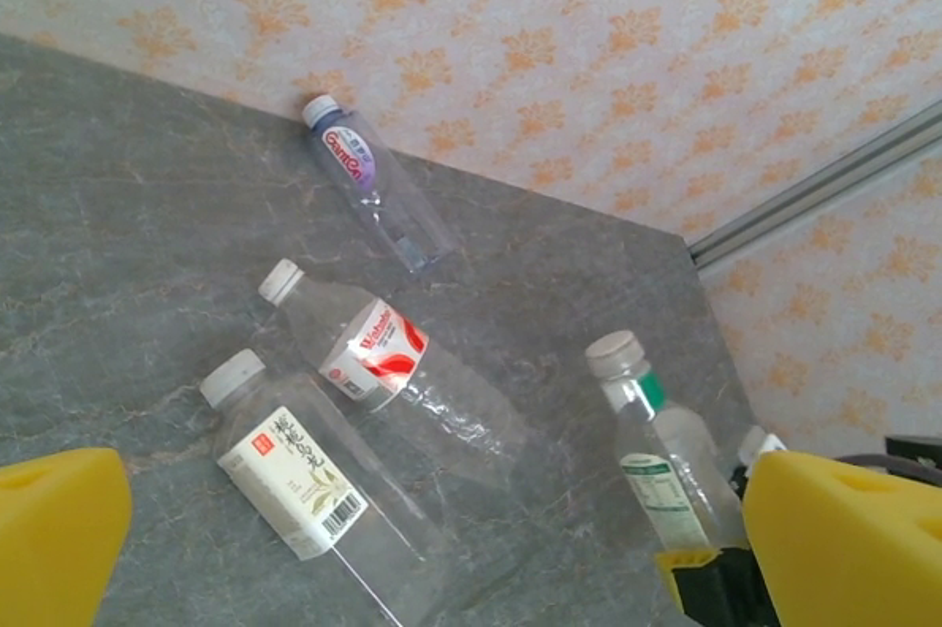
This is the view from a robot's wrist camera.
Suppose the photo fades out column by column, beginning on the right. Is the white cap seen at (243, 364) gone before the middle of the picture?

no

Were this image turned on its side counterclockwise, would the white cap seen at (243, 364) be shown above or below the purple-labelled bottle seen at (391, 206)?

below

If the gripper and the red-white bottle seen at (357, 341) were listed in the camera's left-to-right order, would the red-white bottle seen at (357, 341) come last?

no

